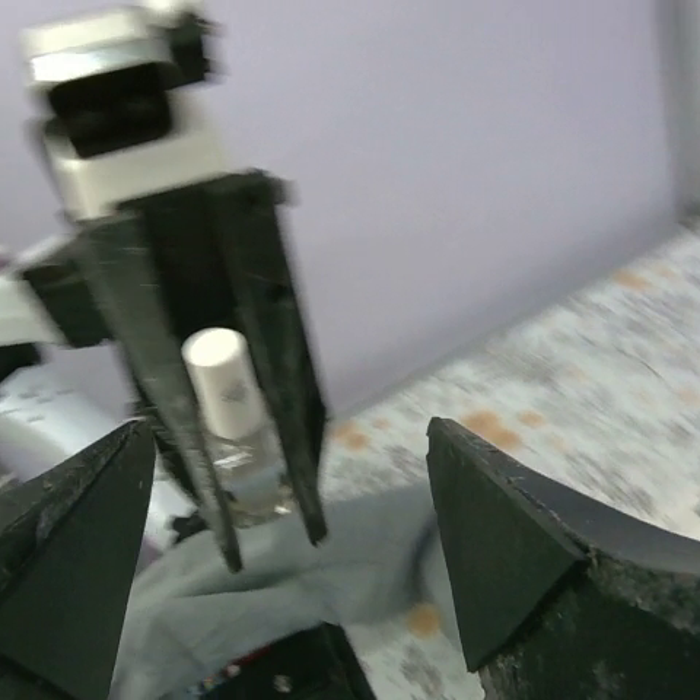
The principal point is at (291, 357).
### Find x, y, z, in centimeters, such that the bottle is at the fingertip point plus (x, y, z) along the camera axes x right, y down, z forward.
-1.3, 0.8, 3.9

